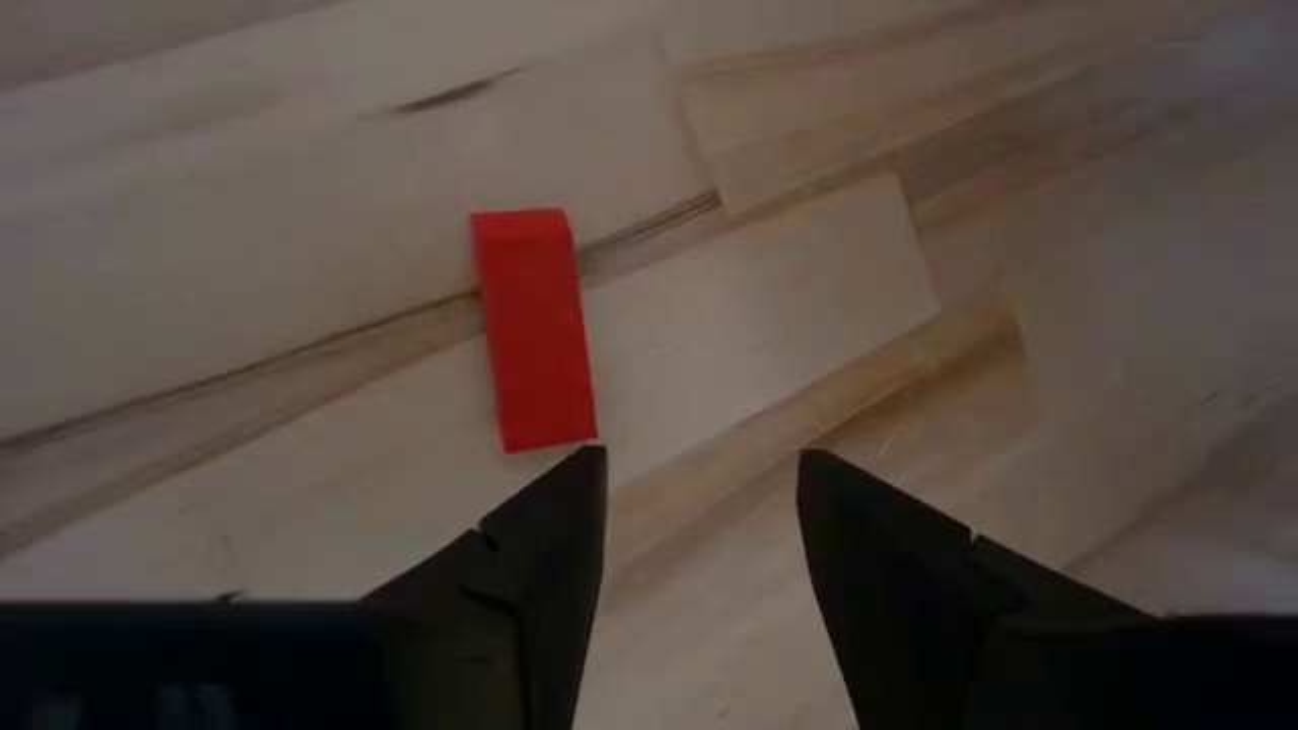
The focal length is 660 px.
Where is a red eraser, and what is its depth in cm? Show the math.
Pixel: (524, 244)
Endpoints: (520, 212), (550, 445)
Span in pixels = √((550 − 520)² + (445 − 212)²) = 235 px
Actual span ≈ 5.0 cm
Depth = focal length × actual span ÷ span in pixels = 660 × 5.0 ÷ 235 = 14.0 cm
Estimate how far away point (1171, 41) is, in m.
0.206
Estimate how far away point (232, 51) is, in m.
0.119
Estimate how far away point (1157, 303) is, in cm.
21.1
